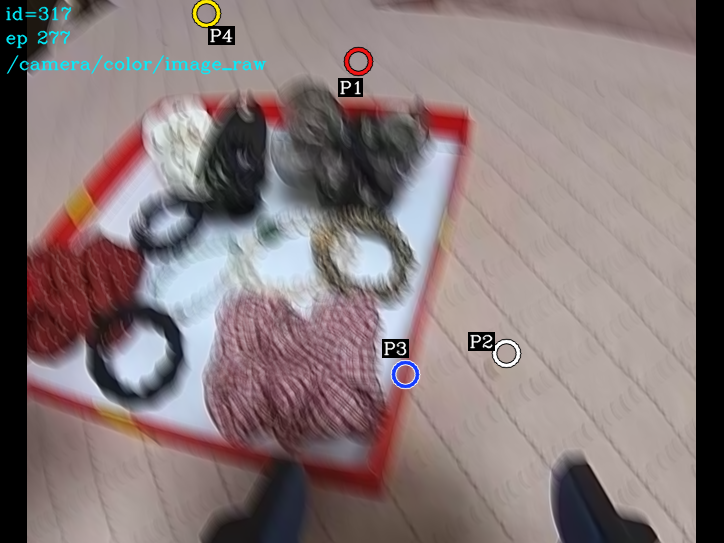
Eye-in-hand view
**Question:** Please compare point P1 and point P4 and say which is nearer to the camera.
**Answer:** Point P1

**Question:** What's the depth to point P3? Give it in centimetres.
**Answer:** Approximately 24.1 cm

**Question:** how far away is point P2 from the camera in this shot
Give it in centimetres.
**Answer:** Approximately 25.5 cm

